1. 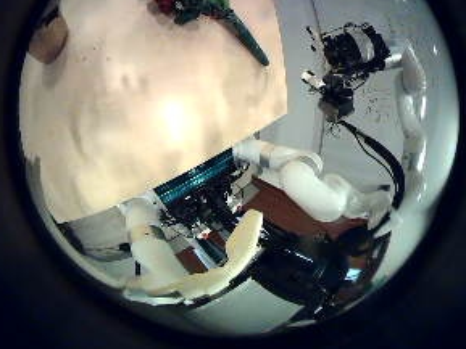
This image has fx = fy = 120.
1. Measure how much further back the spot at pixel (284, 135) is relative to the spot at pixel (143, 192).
40.1 in.
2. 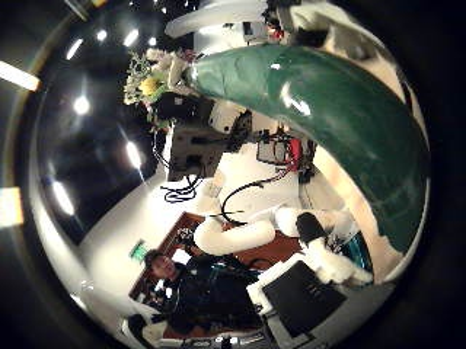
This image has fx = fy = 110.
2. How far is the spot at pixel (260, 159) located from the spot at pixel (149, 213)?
91.4 in.
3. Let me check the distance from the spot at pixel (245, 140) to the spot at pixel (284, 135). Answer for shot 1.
40.8 in.
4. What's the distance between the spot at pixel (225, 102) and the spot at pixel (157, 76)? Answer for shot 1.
8.8 in.
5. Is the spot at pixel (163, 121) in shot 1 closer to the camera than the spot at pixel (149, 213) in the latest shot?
Yes.
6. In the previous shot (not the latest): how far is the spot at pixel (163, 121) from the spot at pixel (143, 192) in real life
8.5 in.
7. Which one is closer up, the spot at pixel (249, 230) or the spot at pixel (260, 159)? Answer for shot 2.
The spot at pixel (249, 230).
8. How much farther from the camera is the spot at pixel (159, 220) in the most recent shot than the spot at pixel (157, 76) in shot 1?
57.7 in.
